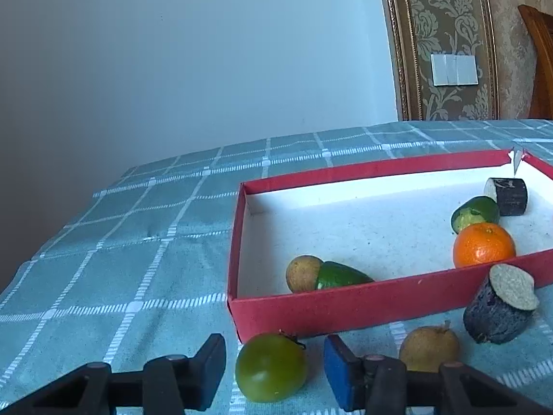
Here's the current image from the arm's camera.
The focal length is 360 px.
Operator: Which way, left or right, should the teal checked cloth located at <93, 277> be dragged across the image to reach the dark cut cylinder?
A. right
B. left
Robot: A
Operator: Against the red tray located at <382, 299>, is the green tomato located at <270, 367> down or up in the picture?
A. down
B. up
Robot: A
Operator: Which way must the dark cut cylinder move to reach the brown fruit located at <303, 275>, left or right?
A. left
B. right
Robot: A
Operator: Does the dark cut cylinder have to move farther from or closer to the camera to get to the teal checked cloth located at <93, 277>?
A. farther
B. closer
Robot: A
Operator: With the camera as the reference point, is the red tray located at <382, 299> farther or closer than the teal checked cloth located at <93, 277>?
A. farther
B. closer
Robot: B
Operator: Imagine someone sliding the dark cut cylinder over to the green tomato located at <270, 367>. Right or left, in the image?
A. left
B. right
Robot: A
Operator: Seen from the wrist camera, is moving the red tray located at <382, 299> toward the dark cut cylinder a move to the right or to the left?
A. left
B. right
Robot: B
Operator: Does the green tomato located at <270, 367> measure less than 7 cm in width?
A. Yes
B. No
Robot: A
